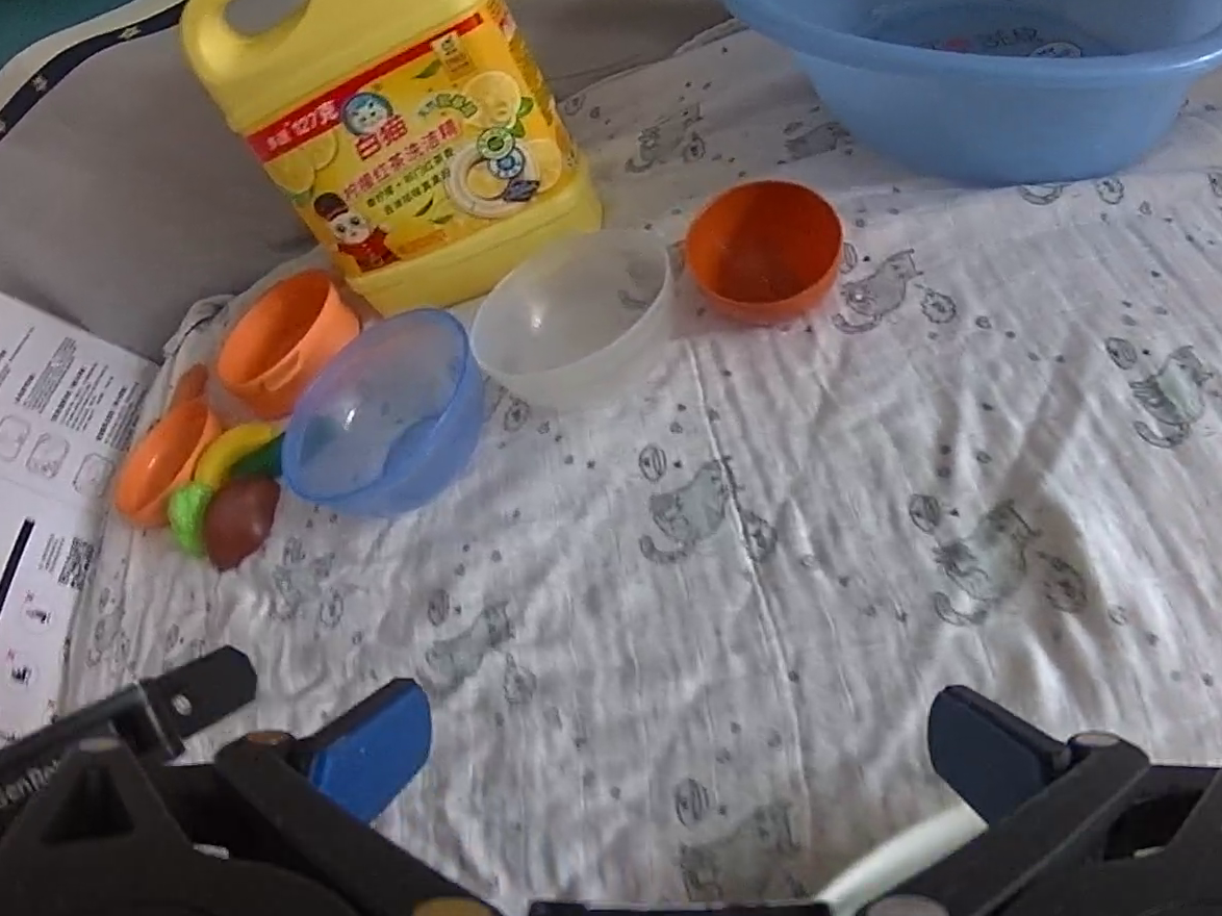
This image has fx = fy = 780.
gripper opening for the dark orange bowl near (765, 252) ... 0.07 m
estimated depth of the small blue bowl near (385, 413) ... 0.36 m
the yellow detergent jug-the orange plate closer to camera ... the yellow detergent jug
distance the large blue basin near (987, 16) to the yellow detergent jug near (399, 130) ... 0.36 m
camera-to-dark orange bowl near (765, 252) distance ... 0.33 m
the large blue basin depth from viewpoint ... 0.39 m
